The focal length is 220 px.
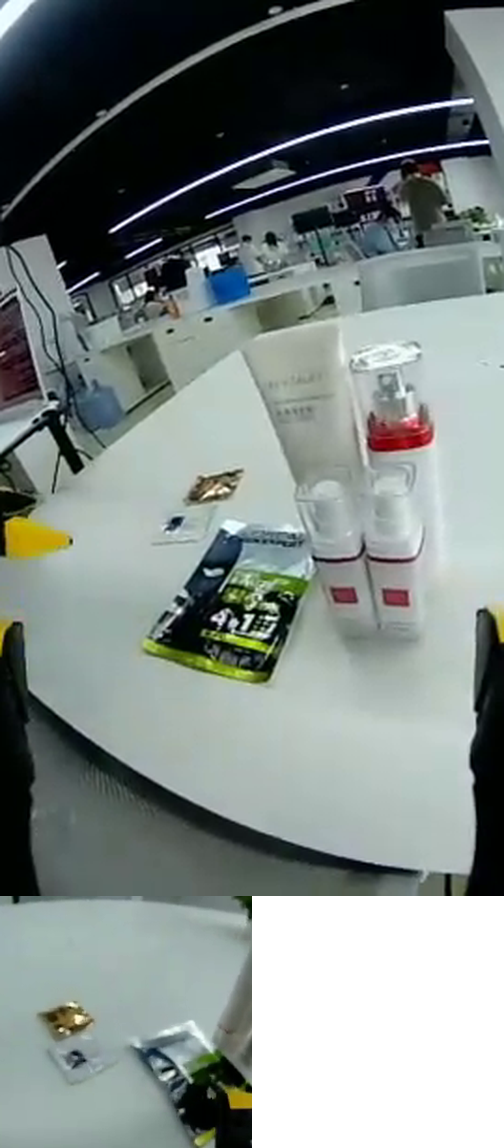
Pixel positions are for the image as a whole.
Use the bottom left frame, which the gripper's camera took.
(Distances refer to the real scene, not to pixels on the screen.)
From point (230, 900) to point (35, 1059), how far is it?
2.700 meters

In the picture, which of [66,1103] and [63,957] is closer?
[66,1103]

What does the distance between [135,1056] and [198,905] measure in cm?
285.0

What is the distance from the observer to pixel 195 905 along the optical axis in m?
2.534

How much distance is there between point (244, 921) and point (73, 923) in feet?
3.919

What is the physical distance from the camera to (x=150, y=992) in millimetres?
391

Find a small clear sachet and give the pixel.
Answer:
(79, 1058)

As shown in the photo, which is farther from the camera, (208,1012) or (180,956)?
(180,956)

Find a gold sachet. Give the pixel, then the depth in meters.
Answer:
(66, 1019), 0.305 meters

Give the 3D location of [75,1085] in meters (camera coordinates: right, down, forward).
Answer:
(-0.053, 0.069, 0.230)

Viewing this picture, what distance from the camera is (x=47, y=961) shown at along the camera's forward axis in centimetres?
42.7

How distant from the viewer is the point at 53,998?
33.6cm

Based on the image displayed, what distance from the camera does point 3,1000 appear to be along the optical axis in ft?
1.026

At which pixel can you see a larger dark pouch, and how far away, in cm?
(178, 1068), 26.3 cm

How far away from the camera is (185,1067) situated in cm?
26.6

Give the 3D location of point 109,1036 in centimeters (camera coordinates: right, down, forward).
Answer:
(-2.1, 1.9, 29.5)

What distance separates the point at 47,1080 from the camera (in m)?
0.227

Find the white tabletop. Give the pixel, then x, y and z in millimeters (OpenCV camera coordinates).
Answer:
(71, 982), at (-94, -69, 379)

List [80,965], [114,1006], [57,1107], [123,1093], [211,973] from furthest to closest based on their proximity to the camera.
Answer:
[211,973] → [80,965] → [114,1006] → [123,1093] → [57,1107]

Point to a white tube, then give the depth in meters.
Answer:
(246, 984), 0.240 meters

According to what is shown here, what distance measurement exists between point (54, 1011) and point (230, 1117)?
28.1 centimetres

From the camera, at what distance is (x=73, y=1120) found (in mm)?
199
